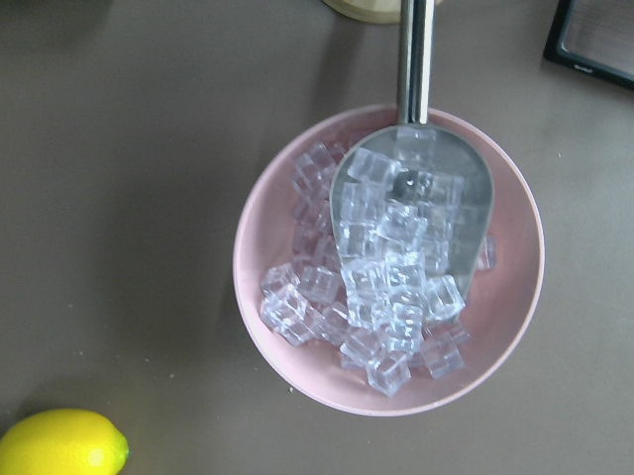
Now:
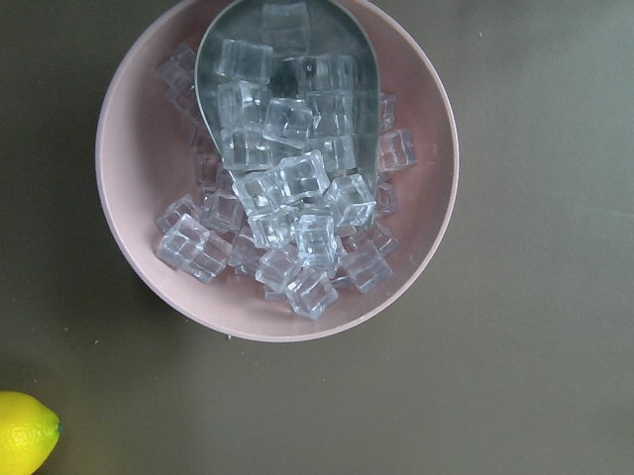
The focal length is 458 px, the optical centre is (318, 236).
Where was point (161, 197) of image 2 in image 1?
[265, 260]
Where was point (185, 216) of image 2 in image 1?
[290, 286]
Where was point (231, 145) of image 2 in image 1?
[347, 235]
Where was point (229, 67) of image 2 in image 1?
[359, 171]
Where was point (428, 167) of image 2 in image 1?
[507, 275]
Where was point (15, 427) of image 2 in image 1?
[95, 448]
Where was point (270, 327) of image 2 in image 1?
[350, 398]
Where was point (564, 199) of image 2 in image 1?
[611, 310]
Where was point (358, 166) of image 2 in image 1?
[450, 268]
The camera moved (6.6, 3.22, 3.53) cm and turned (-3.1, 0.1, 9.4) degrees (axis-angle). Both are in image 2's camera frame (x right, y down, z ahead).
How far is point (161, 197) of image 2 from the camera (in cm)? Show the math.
In image 1: (265, 260)
Lens distortion: small
With the camera's turn undone = (265, 260) rotated by (3.1, -0.1, -9.4) degrees = (267, 244)
Disparity in x = 267 - 161 = 106 px
Pixels from centre = 267 - 318 = -51 px
Depth = (focal length * move right - pixels from centre * move ahead) / disparity = (458 * 6.6 - (-51) * 3.53) / 106 = (3022.8 - (-180.03)) / 106 = 3202.83 / 106 = 30.2 cm
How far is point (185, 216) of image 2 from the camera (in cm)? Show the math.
In image 1: (290, 286)
Lens distortion: small
With the camera's turn undone = (290, 286) rotated by (3.1, -0.1, -9.4) degrees = (296, 265)
Disparity in x = 296 - 185 = 111 px
Pixels from centre = 296 - 318 = -22 px
Depth = (focal length * move right - pixels from centre * move ahead) / disparity = (458 * 6.6 - (-22) * 3.53) / 111 = (3022.8 - (-77.66)) / 111 = 3100.46 / 111 = 27.9 cm
